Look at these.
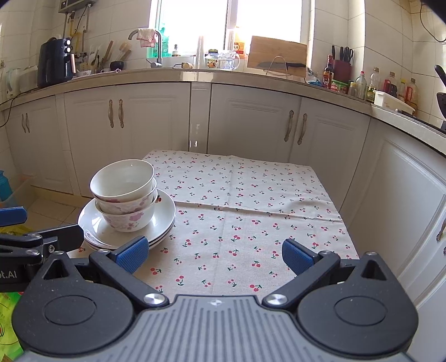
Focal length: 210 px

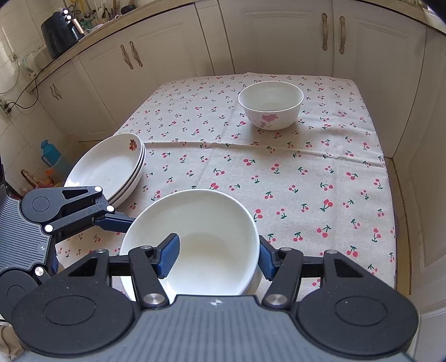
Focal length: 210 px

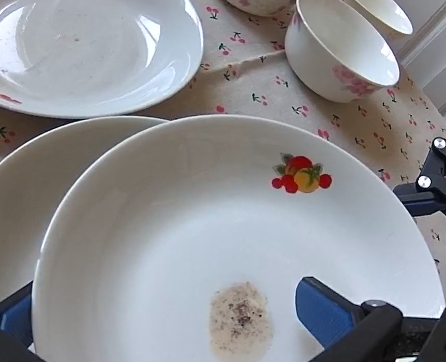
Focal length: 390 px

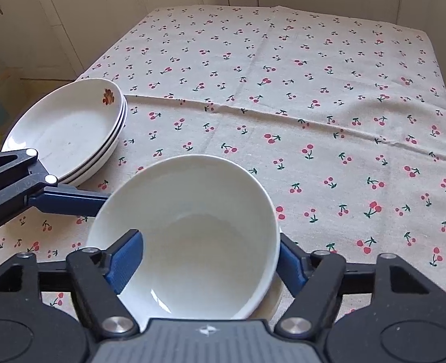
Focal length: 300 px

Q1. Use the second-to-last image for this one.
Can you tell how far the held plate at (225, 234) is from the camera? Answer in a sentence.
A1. I'd say 0.174 meters.

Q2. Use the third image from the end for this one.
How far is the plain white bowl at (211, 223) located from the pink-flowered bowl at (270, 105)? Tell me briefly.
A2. approx 0.287 meters

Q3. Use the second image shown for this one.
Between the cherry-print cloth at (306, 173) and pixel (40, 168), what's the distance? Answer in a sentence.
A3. They're about 1.859 meters apart.

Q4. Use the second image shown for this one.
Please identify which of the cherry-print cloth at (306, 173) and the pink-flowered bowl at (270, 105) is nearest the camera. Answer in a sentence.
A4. The cherry-print cloth sits closer.

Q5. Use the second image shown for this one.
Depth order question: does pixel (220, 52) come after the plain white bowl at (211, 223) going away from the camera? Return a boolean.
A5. true

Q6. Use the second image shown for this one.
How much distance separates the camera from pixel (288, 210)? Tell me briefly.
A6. Maybe 0.237 meters.

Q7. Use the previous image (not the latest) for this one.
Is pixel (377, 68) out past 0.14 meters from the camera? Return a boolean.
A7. true

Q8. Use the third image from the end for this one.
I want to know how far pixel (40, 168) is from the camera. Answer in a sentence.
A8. I'd say 1.253 meters.

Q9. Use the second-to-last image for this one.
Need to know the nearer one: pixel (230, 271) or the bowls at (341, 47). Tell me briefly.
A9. Going with pixel (230, 271).

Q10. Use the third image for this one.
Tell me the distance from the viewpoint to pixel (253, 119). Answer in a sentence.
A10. I'd estimate 0.177 meters.

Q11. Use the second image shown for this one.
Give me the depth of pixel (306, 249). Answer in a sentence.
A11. It's about 0.203 meters away.

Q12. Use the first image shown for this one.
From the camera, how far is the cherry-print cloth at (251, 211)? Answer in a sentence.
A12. That's 0.433 meters.

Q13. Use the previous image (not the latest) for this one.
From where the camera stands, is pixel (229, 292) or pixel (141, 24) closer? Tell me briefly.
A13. Pixel (229, 292), by the look of it.

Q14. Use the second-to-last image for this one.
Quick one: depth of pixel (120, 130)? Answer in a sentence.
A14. It's 0.181 meters away.

